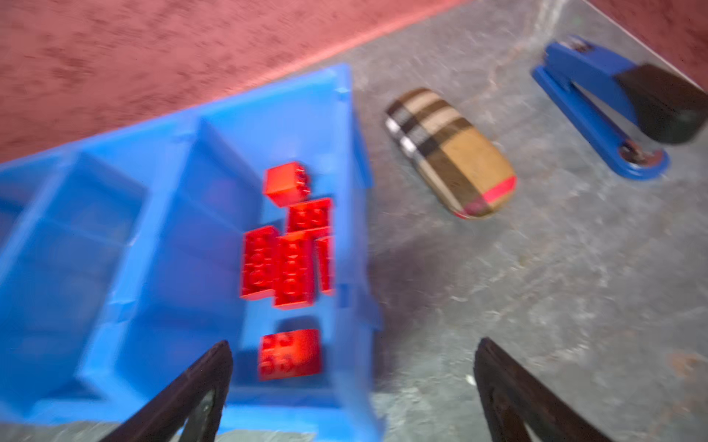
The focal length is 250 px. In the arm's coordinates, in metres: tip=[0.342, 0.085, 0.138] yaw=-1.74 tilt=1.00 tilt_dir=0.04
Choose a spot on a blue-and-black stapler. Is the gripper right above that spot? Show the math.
Blue-and-black stapler: pixel (630, 83)
Going straight down, the gripper lands at: (395, 358)
Error right in the picture ~ 0.206 m
Error up in the picture ~ 0.175 m
Picture right, in the arm's axes = (cos(yaw), sin(yaw)) = (cos(-1.74), sin(-1.74)) = (-0.168, -0.986)
Picture up, in the arm's axes = (-sin(yaw), cos(yaw)) = (0.986, -0.168)
Move = error right * picture right + error up * picture up = 0.206 * (-0.168, -0.986) + 0.175 * (0.986, -0.168) = (0.138, -0.233) m
New position = tip + move = (0.342, 0.085) + (0.138, -0.233) = (0.480, -0.148) m
Length of the move = sqrt(0.138**2 + (-0.233)**2) = 0.271 m
Lined up (within 0.02 m)? 0.271 >= 0.02, so no
